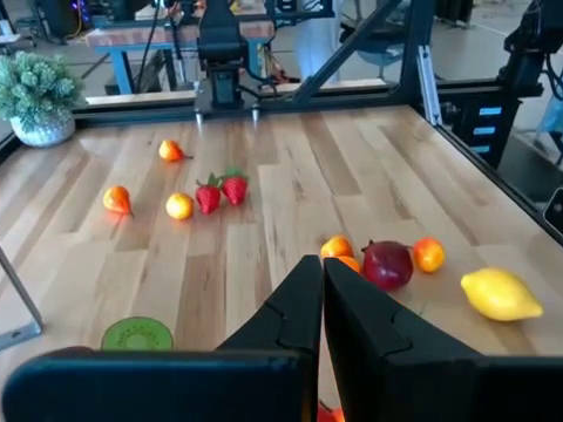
Please estimate how far the halved kiwi at (137,333) lies ahead of the gripper tips along its pointing axis. (Unit: centimeters)
Answer:
For the fingertips to be even with the halved kiwi at (137,333), the arm must advance 14.5 centimetres.
how far to the small orange fruit at (180,204) from the fingertips
(Unit: centimeters)
Answer:
The gap from the gripper tips to the small orange fruit at (180,204) is around 37.4 centimetres.
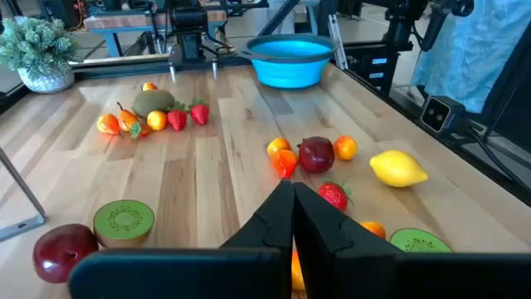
Please estimate how far the orange fruit at (345,145) lies ahead of the gripper tips along its pointing axis. (Unit: centimeters)
Answer:
For the fingertips to be even with the orange fruit at (345,145), the arm must advance 25.0 centimetres.
how far to the perforated grey metal stand at (28,224) from the fingertips
(Unit: centimeters)
Answer:
The gap from the gripper tips to the perforated grey metal stand at (28,224) is around 33.2 centimetres.
